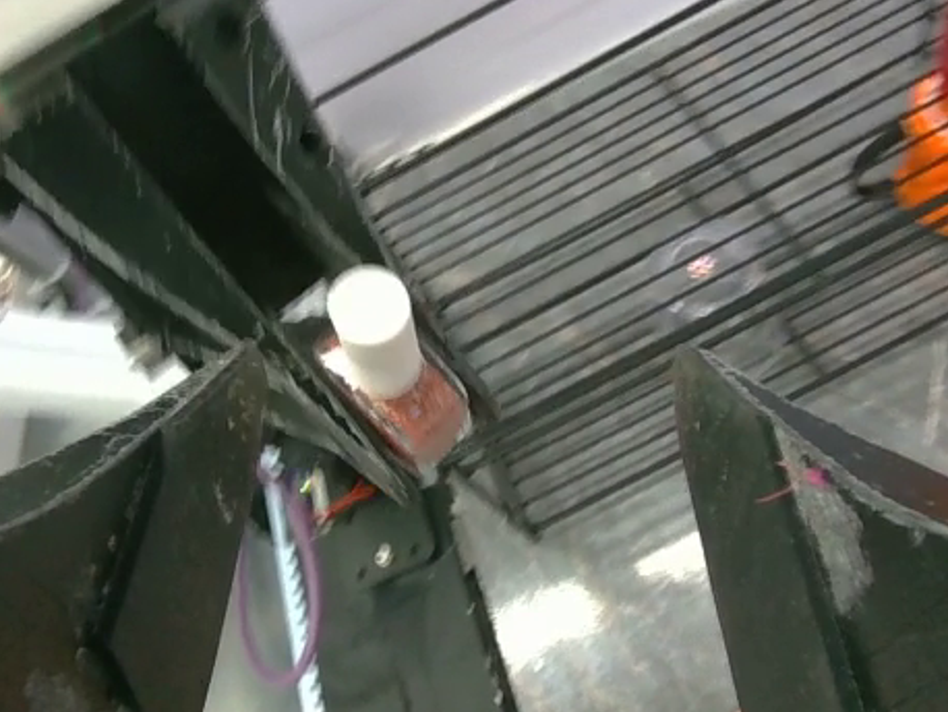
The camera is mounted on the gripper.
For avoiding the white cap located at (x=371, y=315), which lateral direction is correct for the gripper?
Right
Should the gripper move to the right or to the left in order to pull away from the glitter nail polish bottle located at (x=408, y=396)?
Right
